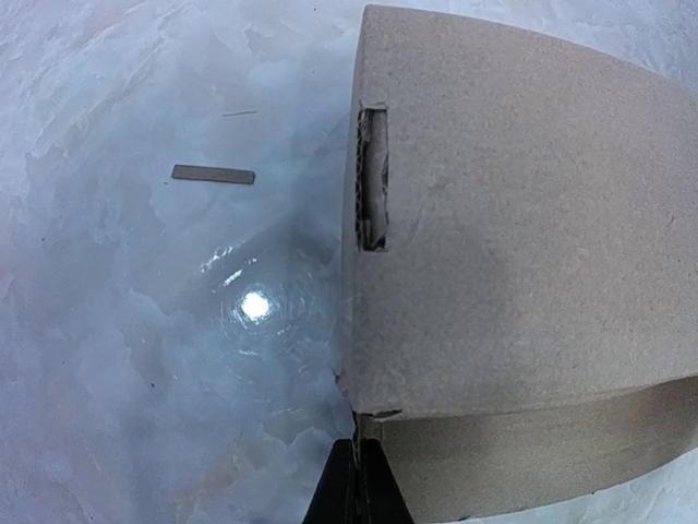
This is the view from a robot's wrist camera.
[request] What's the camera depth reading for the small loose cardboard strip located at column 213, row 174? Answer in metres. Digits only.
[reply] 0.124
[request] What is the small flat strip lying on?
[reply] It is lying on the glossy marbled surface, to the left of the cardboard box.
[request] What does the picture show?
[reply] It shows a gripper at the edge of a brown cardboard box on a shiny marbled surface, with a small strip lying nearby.
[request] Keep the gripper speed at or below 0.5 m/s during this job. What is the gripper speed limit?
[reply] 0.5 m/s
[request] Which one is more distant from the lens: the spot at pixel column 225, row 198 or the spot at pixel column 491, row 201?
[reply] spot at pixel column 225, row 198
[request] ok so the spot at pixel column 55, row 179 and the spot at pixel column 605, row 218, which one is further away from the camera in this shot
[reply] spot at pixel column 55, row 179
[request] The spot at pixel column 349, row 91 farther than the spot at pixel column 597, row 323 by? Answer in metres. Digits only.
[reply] 0.067
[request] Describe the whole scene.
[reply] A brown cardboard box with a slot cut near its edge fills the right side of the view, and dark gripper fingers reach in from the bottom at its edge. To the left, a small flat brownish strip and a very thin dark sliver lie on a glossy, marbled pale surface. A bright light reflects off that surface.
